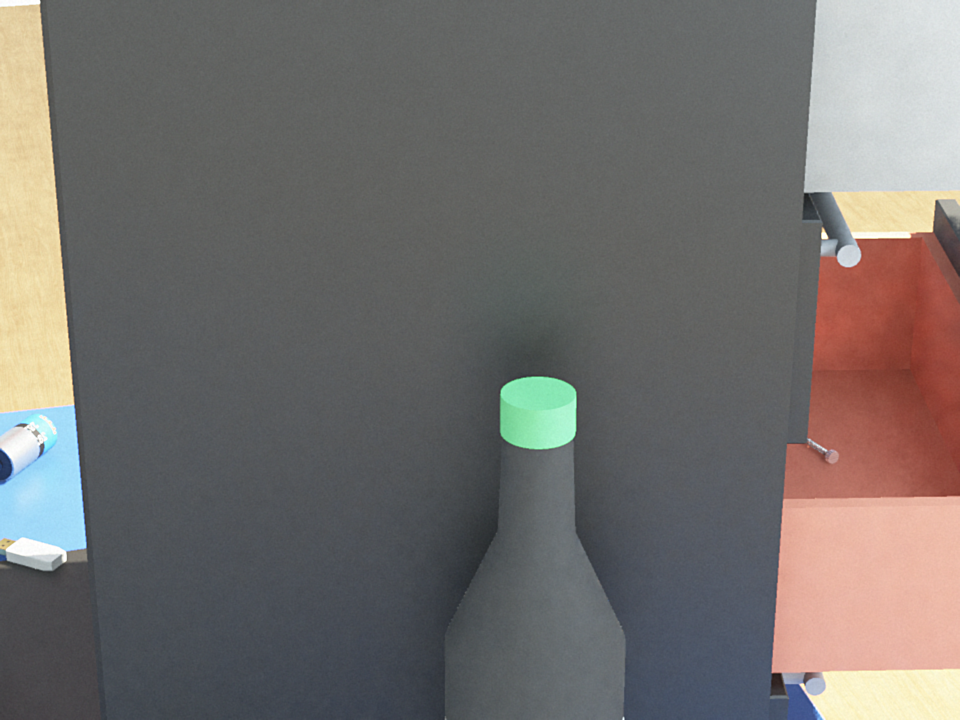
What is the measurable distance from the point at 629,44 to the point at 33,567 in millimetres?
631

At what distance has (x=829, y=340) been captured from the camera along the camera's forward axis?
129.7 centimetres

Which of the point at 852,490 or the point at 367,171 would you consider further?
the point at 852,490

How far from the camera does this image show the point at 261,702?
1002 millimetres

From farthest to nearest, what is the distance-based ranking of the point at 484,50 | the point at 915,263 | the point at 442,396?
the point at 915,263 > the point at 442,396 > the point at 484,50

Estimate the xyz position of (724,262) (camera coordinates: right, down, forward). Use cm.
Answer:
(10.0, -4.0, 91.7)

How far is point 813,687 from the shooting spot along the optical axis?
3.697ft

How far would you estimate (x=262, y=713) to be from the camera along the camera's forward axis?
100.4 cm

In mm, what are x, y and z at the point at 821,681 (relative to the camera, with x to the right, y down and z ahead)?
(171, 161, 1126)

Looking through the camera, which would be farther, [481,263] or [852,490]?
[852,490]

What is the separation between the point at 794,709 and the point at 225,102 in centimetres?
52.3

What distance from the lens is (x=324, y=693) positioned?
1.00 metres

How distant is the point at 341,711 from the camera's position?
100.5cm

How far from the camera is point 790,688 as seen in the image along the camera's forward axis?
4.065 ft

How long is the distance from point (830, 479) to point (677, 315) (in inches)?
11.40

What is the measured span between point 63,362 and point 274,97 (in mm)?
2873

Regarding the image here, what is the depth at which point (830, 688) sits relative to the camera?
9.274 ft

